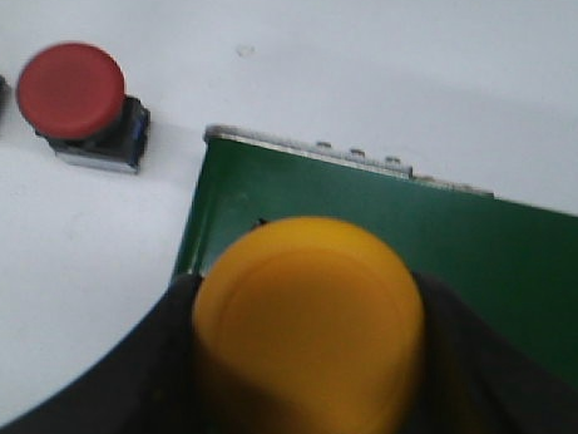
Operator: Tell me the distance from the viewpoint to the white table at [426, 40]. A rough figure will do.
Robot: The distance between the lens and the white table at [426, 40] is 32 cm.
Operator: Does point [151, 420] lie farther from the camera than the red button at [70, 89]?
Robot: No
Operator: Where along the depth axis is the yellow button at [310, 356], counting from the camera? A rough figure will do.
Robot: Measured from the camera, the yellow button at [310, 356] is 10 cm away.
